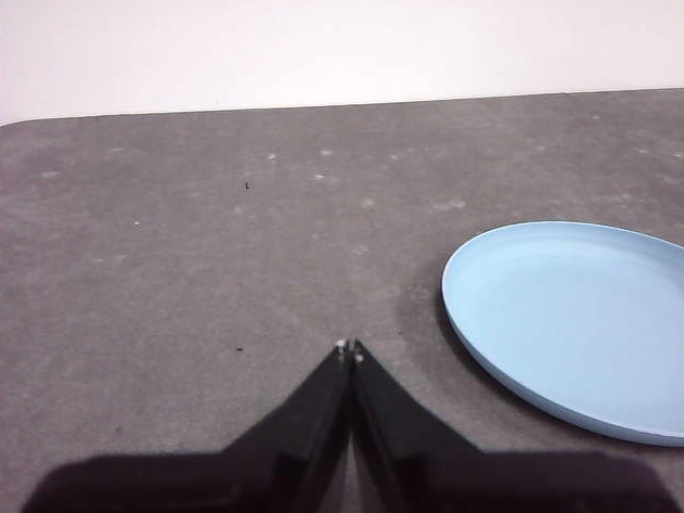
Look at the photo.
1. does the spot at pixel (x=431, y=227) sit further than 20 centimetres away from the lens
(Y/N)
Y
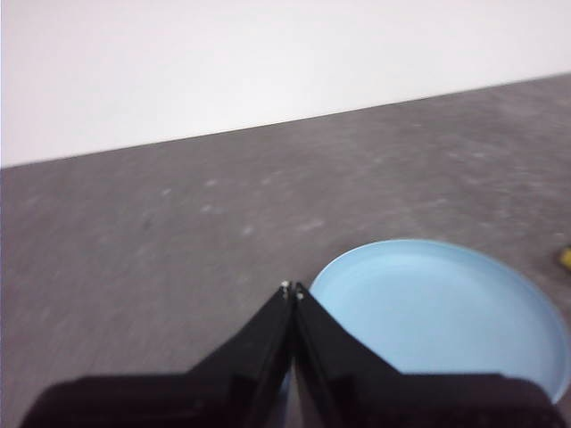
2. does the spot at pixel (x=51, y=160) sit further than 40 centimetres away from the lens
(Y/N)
Y
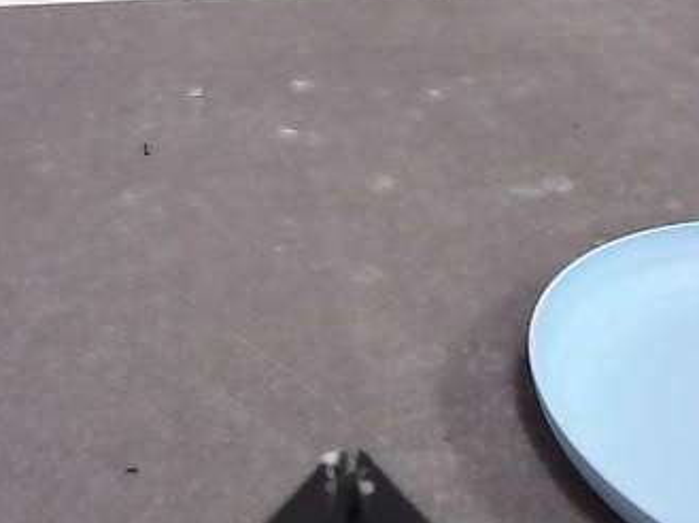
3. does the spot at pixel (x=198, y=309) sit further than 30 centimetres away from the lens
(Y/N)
Y
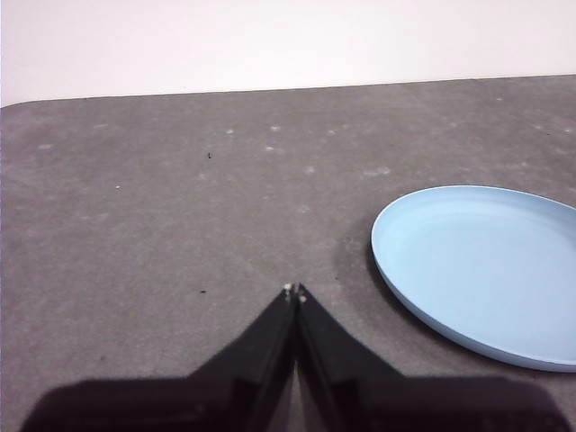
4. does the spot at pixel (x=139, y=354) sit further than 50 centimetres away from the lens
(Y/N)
N
